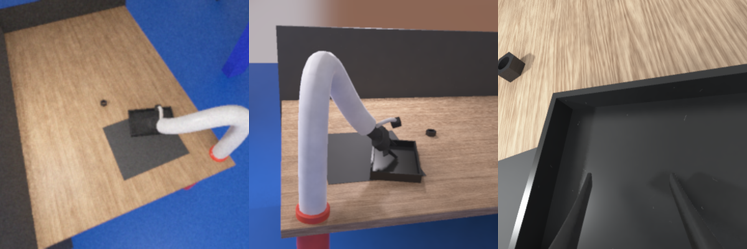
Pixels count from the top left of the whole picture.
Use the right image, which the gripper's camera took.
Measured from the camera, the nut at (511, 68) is 26.4 cm away.
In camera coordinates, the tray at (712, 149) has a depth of 12.8 cm.
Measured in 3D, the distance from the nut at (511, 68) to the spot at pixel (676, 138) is 26.0 cm.
